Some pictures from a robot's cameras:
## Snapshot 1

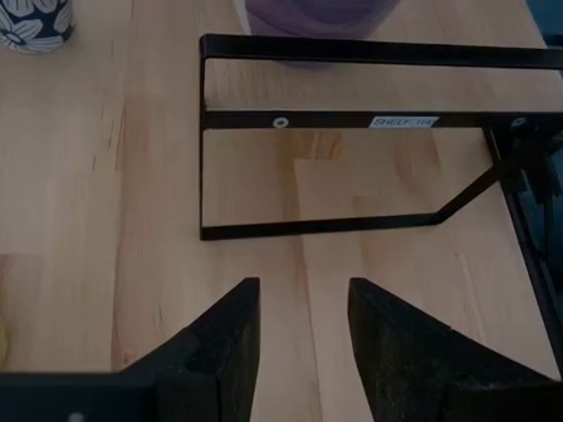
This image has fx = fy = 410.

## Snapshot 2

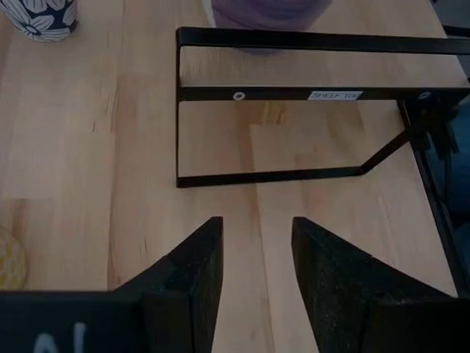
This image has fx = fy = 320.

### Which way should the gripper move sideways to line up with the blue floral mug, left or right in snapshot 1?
Left.

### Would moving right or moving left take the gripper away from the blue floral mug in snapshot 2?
Right.

